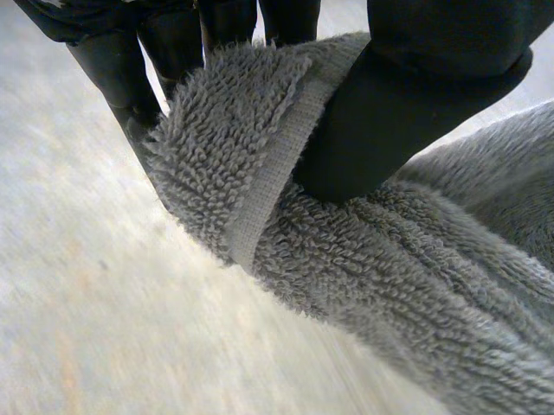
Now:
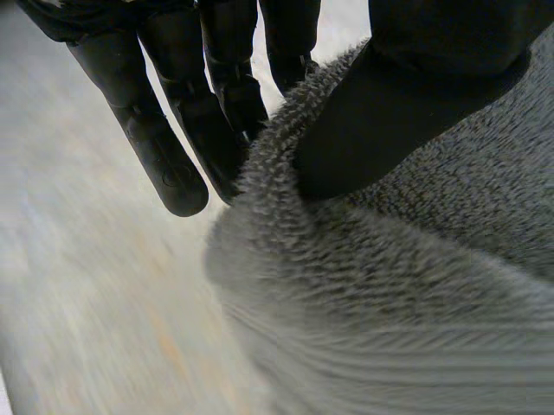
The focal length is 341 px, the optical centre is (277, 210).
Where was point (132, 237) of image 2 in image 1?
[68, 243]
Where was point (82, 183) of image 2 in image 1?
[32, 170]
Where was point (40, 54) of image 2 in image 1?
[31, 22]
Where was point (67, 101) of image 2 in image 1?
[44, 79]
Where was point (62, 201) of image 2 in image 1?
[4, 184]
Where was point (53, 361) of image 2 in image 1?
out of view
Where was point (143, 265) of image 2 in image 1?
[69, 276]
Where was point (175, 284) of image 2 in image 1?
[97, 305]
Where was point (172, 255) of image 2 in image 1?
[104, 273]
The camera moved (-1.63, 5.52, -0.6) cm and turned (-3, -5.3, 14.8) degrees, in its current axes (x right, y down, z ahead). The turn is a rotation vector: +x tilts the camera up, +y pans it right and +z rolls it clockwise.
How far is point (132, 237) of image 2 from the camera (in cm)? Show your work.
Same point in image 1: (68, 243)
Lens distortion: small
Without the rotation = (68, 243) rotated by (3, 5.3, -14.8) degrees = (122, 270)
Shift in y = 270 - 237 = 33 px
Pixels from centre = 270 - 210 = 60 px
Depth = (focal length × move down - pixels from centre × move ahead) / shift = (341 × 5.52 - 60 × (-0.6)) / 33 = (1882.32 - (-36)) / 33 = 1918.32 / 33 = 58.1 cm
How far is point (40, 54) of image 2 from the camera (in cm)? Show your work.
Same point in image 1: (31, 22)
Lens distortion: small
Without the rotation = (31, 22) rotated by (3, 5.3, -14.8) degrees = (31, 75)
Shift in y = 75 - 54 = 21 px
Pixels from centre = 75 - 210 = -135 px
Depth = (focal length × move down - pixels from centre × move ahead) / shift = (341 × 5.52 - (-135) × (-0.6)) / 21 = (1882.32 - 81) / 21 = 1801.32 / 21 = 85.8 cm
